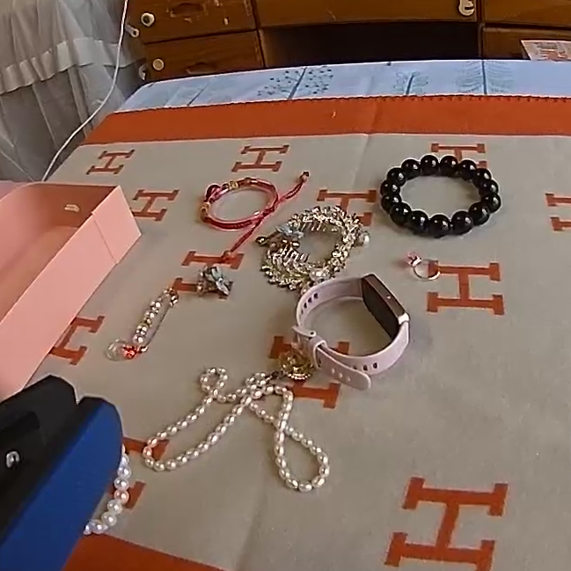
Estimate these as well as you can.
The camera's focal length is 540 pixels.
[INFO] depth to the pink-banded watch at pixel (354, 370): 269 mm
[INFO] the pink-banded watch at pixel (354, 370) grip opening: 57 mm
[INFO] direct distance the pink box at pixel (2, 323)–the pink-banded watch at pixel (354, 370): 218 mm
